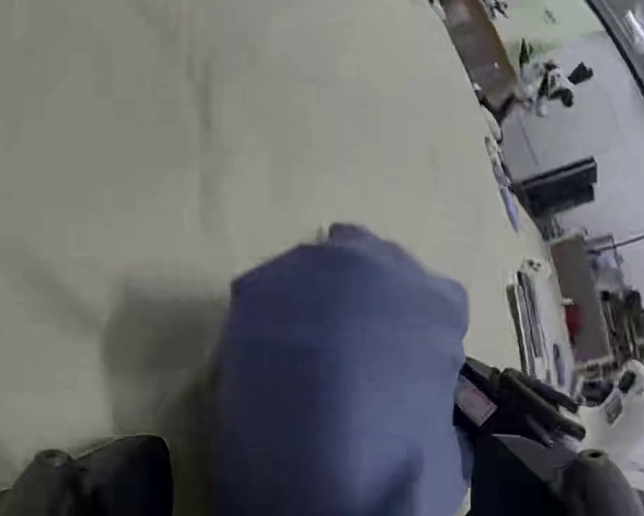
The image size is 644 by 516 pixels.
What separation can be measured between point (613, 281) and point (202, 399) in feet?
21.515

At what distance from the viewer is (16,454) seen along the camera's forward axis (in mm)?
73

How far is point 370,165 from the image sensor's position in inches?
10.96

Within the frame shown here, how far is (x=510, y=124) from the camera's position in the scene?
4526 mm

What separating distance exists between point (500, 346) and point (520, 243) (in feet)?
1.475

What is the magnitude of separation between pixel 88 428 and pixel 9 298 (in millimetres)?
41

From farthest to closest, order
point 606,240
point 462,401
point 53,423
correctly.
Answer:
point 606,240 → point 462,401 → point 53,423

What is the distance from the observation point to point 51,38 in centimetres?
10.4

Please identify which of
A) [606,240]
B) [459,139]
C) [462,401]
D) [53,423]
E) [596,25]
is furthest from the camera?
[606,240]

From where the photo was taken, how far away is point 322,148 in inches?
9.04

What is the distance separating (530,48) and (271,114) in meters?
4.519

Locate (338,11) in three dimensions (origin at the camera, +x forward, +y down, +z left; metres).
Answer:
(0.335, -0.233, -0.016)

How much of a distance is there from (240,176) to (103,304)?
0.273ft

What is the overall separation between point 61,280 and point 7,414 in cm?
3.9

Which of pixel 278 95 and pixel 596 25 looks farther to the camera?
pixel 596 25

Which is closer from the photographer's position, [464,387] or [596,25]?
[464,387]

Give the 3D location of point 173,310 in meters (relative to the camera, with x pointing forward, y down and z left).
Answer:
(0.123, 0.017, 0.048)

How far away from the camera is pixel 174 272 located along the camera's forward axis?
12.7cm

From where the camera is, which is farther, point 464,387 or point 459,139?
point 459,139

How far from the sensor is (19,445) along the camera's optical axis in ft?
0.245

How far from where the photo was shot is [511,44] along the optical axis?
160.45 inches

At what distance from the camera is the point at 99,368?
9.8 cm

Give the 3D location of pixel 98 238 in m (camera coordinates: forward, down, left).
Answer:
(0.107, -0.006, 0.066)
